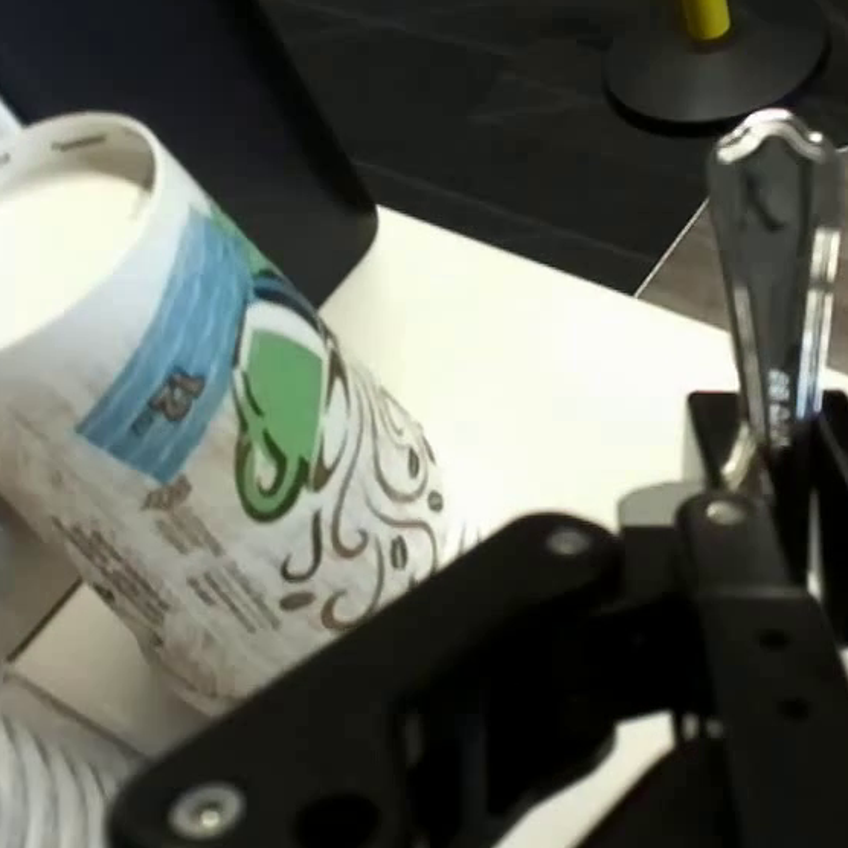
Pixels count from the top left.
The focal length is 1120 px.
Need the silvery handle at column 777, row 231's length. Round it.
5 centimetres
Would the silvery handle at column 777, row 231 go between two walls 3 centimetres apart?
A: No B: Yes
B: Yes
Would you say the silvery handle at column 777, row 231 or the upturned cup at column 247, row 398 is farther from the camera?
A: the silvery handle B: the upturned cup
B: the upturned cup
